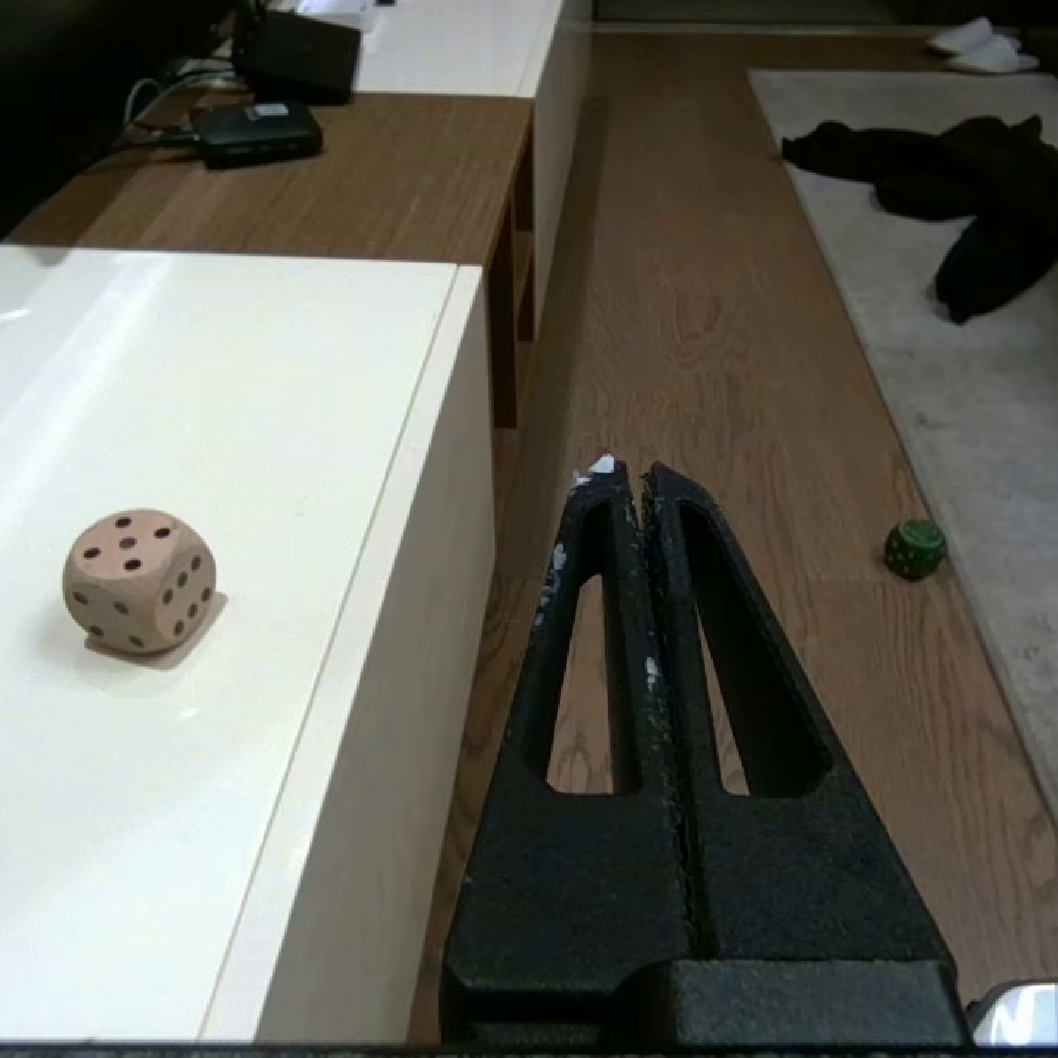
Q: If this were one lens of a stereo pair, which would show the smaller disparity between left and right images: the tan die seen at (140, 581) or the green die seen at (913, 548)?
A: the green die
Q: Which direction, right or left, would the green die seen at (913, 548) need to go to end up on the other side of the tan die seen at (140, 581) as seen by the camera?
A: left
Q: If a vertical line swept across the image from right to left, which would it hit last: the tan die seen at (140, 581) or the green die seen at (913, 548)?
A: the tan die
